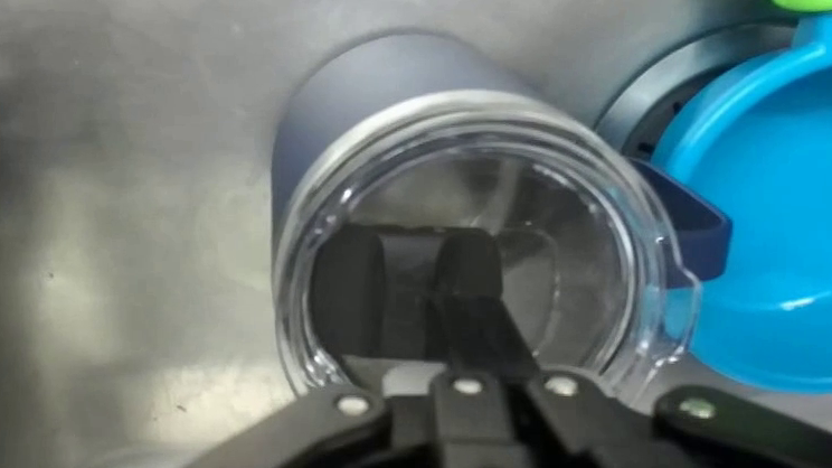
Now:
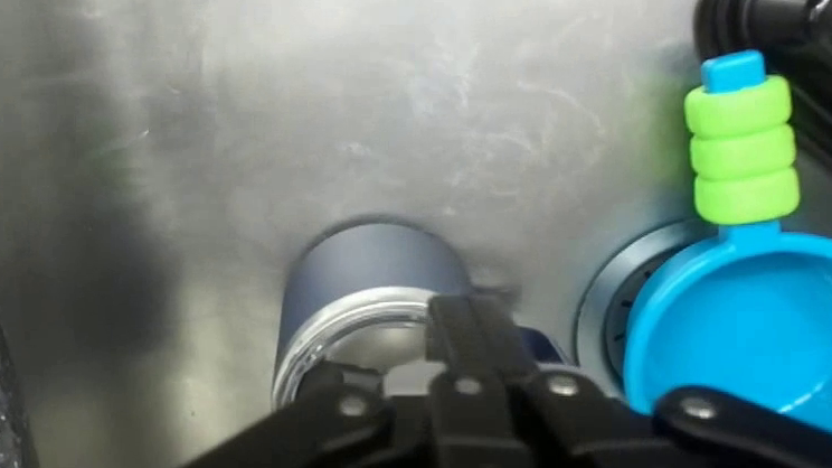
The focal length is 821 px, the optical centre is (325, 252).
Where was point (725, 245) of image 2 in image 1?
[809, 47]
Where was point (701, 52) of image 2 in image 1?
out of view
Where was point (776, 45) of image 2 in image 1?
out of view
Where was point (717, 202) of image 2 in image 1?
out of view
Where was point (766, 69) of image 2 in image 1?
out of view
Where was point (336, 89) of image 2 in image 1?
out of view
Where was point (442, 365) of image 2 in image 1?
on the gripper
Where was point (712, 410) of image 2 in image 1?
on the gripper
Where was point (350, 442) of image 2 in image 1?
on the gripper
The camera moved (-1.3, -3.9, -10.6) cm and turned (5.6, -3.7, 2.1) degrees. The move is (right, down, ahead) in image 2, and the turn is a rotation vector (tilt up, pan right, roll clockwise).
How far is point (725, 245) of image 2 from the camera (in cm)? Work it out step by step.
Match in image 1: (809, 47)
Lens distortion: small
With the camera's turn undone = (809, 47) rotated by (-5.6, 3.7, -2.1) degrees = (866, 105)
Disparity in x = 866 - 725 = 141 px
Pixels from centre = 866 - 325 = 541 px
Depth = (focal length * move right - pixels from centre * move ahead) / disparity = (821 * (-1.3) - 541 * (-10.6)) / 141 = (-1067.3 - (-5734.6)) / 141 = 4667.3 / 141 = 33.1 cm
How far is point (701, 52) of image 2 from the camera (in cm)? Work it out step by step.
Match in image 1: out of view, so can't triangulate
Depth by eye: about 34.1 cm
